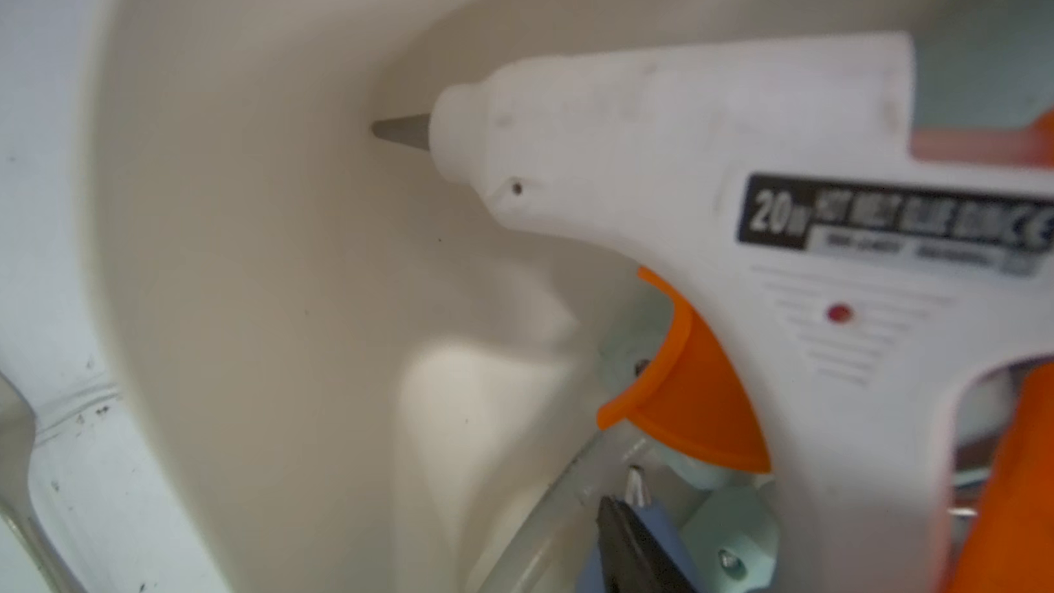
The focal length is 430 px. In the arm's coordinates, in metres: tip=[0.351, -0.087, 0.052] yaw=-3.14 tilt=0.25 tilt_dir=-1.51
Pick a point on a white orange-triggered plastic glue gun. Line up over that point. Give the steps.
White orange-triggered plastic glue gun: at (869, 268)
Where the gripper would land: (469, 419)
Offset right in the image ≈ 0.048 m
Offset up in the image ≈ 0.059 m
Image right, in the arm's axes = (cos(yaw), sin(yaw)) = (cos(-3.14), sin(-3.14)) = (-1.000, -0.002)
Image up, in the arm's axes = (-sin(yaw), cos(yaw)) = (0.002, -1.000)
Move = offset right · image right + offset up · image up = 0.048 · (-1.000, -0.002) + 0.059 · (0.002, -1.000) = (-0.048, -0.059) m
Target = tip + move = (0.351, -0.087) + (-0.048, -0.059) = (0.303, -0.146) m
Length of the move = √((-0.048)² + (-0.059)²) = 0.076 m
Lined up before the move (within 0.02 m)? 0.076 ≥ 0.02, so no
